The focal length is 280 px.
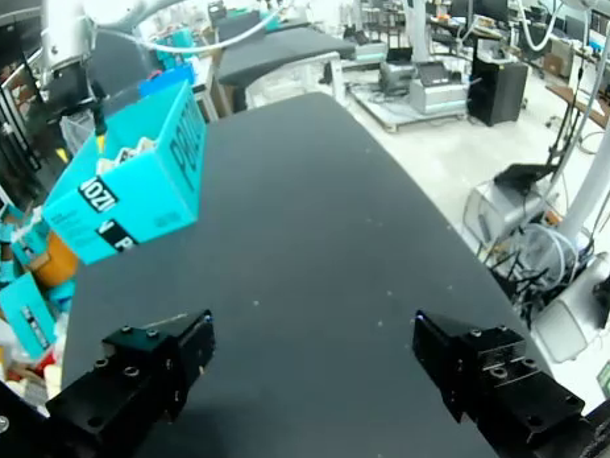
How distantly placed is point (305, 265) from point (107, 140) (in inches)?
25.55

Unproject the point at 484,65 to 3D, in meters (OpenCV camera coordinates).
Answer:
(1.299, -1.178, 1.454)

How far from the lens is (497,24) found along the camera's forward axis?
2.614 metres

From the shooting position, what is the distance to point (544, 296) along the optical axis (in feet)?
2.430

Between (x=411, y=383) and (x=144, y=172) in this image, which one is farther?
(x=144, y=172)

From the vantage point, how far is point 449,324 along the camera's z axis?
88 mm

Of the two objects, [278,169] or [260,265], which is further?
[278,169]

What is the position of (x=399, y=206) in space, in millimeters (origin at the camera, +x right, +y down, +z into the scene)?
(143, -33, 404)

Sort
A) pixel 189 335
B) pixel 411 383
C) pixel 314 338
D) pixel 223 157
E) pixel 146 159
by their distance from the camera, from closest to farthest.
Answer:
1. pixel 189 335
2. pixel 411 383
3. pixel 314 338
4. pixel 146 159
5. pixel 223 157

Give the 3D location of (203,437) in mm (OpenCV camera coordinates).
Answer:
(-115, 234, 232)

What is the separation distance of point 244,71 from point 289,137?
0.816 m

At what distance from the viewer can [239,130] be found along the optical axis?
66.7cm

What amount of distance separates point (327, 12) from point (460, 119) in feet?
10.515

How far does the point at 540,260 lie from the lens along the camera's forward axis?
78.9 cm

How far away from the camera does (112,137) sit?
0.617m

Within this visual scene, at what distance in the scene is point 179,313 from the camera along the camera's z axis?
350 millimetres

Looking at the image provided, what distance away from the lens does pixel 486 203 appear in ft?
2.992

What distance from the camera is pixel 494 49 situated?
1.413 meters

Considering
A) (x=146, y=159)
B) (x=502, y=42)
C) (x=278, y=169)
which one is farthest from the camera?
(x=502, y=42)

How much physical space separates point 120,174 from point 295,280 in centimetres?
30.4

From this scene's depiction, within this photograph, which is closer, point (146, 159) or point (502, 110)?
point (146, 159)

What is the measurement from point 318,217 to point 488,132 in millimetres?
2011

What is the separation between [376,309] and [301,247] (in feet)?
0.448
